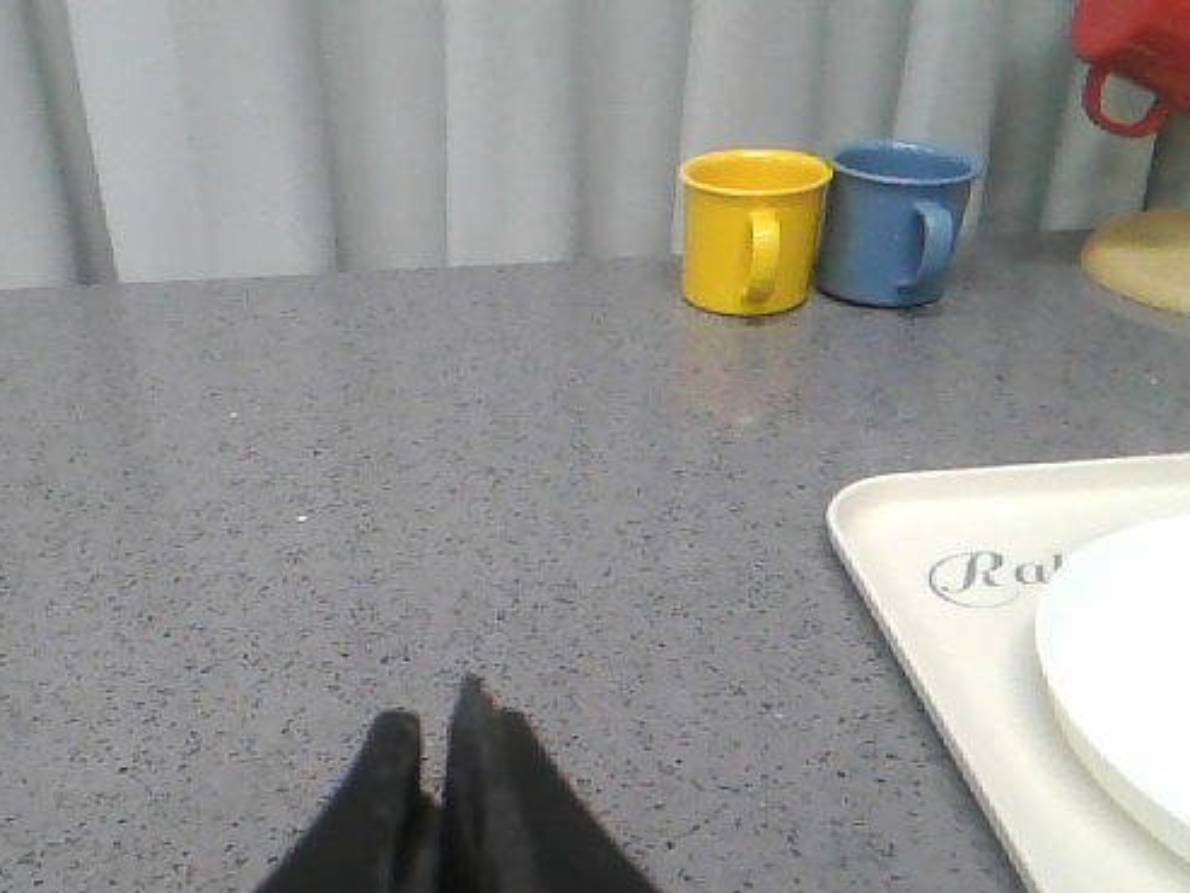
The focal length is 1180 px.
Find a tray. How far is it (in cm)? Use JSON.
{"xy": [949, 553], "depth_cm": 42.5}
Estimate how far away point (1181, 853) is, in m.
0.30
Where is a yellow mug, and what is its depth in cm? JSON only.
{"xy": [751, 199], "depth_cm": 58.5}
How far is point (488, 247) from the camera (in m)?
0.71
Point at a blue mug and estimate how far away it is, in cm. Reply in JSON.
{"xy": [901, 191], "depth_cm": 58.5}
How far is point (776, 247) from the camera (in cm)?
58.5
